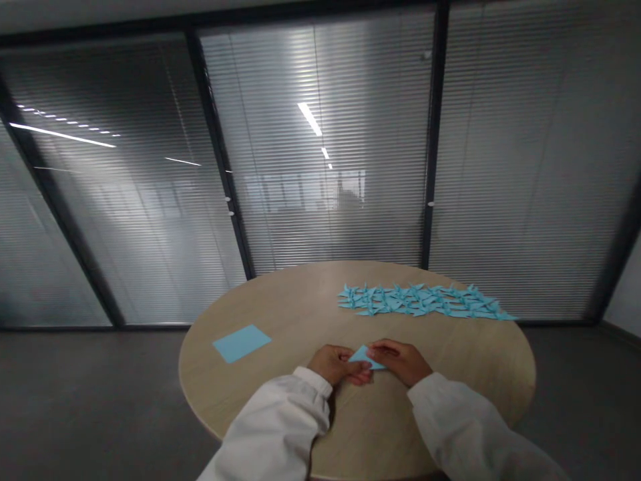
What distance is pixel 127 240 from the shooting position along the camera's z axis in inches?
62.34

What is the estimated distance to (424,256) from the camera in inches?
50.28

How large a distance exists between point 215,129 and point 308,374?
4.642 feet

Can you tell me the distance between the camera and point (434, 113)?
3.213ft

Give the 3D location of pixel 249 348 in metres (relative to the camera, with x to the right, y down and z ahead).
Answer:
(-0.155, 0.317, 0.479)

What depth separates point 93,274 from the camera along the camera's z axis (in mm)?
1613

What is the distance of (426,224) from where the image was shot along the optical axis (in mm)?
1213

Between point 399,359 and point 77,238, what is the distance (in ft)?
7.137

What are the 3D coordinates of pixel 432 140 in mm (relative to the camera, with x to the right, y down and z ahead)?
(559, -658, 1034)

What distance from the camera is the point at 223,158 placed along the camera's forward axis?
120.1 cm

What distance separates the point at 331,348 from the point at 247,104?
138.72 inches

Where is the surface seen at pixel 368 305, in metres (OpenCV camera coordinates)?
(0.140, 0.249, 0.612)

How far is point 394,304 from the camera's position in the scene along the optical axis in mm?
602

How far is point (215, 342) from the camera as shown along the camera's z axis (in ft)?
1.659

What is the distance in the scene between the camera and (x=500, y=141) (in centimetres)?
106.2
